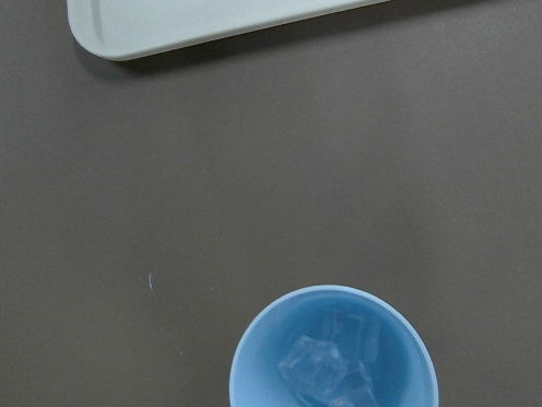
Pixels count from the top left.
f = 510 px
i need the depth for pixel [68, 216] around 31.1 centimeters
i need the depth for pixel [489, 231] around 25.8 centimeters
i need the depth for pixel [322, 255] around 27.5 centimeters
i need the depth for pixel [104, 369] around 29.1 centimeters
i need the depth for pixel [366, 252] around 27.0 centimeters
i need the depth for pixel [245, 218] around 28.7 centimeters
What depth does the camera see pixel [413, 263] at? around 26.4 centimeters
